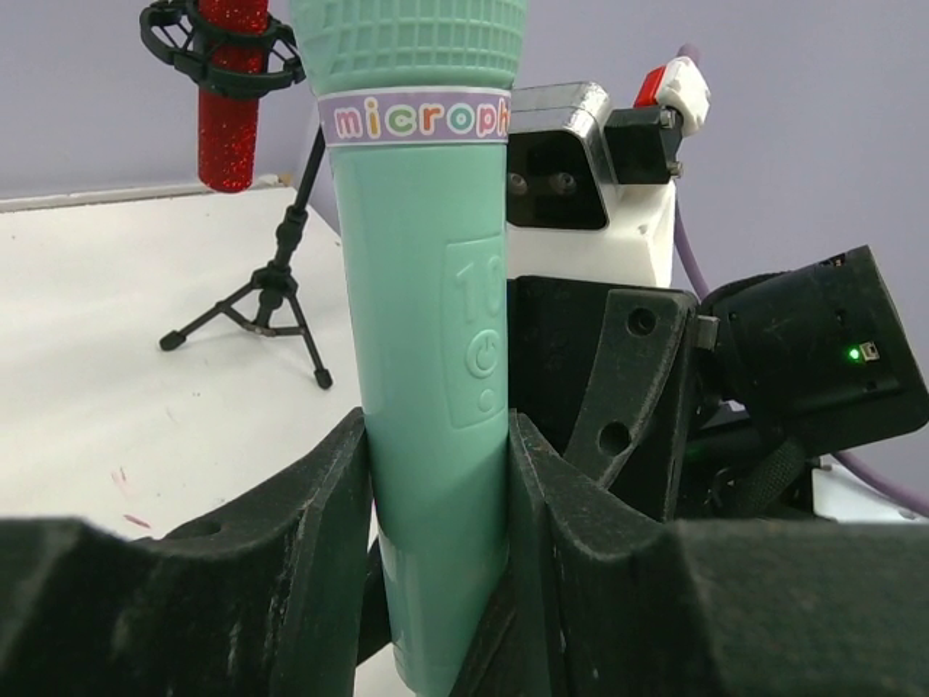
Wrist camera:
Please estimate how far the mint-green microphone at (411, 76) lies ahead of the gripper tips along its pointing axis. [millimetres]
14 mm.
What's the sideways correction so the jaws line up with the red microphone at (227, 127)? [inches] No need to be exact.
Left by 6 in.
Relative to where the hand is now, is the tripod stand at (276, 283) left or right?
Left.
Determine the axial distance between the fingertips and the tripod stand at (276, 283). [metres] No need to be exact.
0.31 m.
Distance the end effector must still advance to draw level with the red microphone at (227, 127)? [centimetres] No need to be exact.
29 cm.
